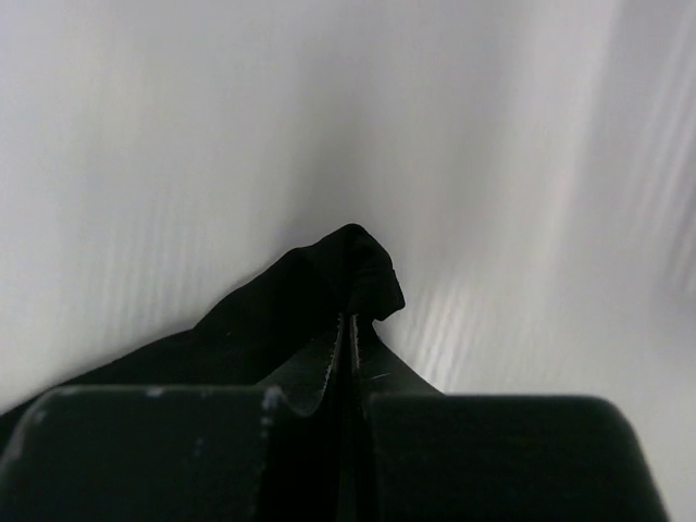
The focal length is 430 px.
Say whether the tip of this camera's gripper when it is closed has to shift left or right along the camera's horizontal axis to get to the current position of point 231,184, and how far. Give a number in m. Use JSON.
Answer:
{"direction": "left", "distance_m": 0.041}

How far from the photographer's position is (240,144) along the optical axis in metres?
0.151

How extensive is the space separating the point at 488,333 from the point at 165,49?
15.4 centimetres

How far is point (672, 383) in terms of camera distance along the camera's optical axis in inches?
6.41

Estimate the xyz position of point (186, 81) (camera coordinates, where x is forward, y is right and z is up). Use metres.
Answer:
(0.149, -0.057, 0.063)

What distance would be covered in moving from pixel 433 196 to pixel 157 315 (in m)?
0.110

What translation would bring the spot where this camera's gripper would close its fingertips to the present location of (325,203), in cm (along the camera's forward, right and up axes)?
(0.3, -0.8, 3.7)

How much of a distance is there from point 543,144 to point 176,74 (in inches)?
5.15

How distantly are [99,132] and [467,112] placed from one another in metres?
0.130

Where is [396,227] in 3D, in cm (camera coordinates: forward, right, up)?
(15.4, 1.6, 1.2)

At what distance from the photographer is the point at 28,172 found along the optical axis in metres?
0.155

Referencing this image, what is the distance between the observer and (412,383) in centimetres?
8.5

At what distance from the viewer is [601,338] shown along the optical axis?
0.160 meters

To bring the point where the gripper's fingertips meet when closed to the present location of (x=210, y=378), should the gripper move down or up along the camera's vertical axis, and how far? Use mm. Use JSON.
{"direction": "down", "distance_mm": 26}

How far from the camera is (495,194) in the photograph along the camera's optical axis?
15.3cm

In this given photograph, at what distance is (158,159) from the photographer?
0.153m

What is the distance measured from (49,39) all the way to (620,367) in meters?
0.238

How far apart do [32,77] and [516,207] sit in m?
0.177

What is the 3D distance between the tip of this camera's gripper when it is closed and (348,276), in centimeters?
1.3

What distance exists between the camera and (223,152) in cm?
15.1

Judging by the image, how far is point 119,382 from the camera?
0.156 m

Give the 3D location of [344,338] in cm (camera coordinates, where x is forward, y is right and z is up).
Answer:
(11.7, -0.2, -2.1)
